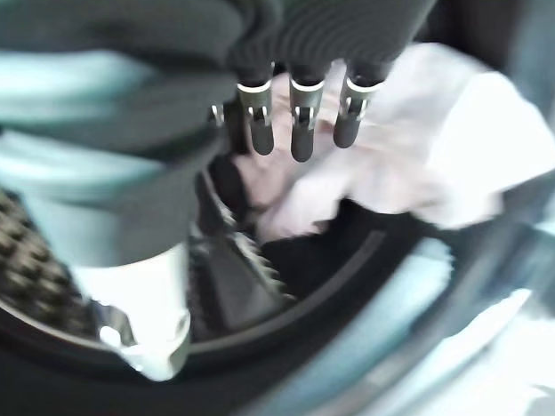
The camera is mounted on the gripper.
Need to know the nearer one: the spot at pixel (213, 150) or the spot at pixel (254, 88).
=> the spot at pixel (213, 150)
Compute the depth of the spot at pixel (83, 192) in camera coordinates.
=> 51 millimeters
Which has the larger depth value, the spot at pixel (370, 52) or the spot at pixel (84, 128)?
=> the spot at pixel (370, 52)
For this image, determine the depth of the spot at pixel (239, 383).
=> 214 millimeters
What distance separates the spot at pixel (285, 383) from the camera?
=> 219 millimeters
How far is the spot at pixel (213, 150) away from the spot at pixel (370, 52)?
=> 43 millimeters
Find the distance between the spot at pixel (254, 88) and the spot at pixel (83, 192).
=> 88 millimeters
